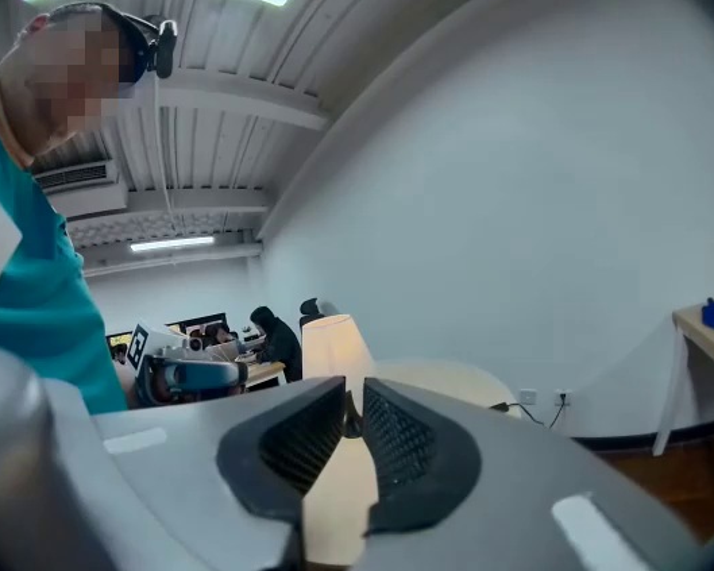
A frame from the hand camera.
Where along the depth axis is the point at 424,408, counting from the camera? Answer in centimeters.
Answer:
7.1cm
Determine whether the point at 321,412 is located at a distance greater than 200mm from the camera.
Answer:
Nope
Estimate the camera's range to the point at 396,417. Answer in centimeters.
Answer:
7.9cm
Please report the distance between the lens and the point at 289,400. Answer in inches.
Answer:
3.0in
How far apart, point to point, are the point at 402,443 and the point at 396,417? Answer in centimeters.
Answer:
1.2cm
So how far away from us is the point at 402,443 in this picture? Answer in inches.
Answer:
2.9in
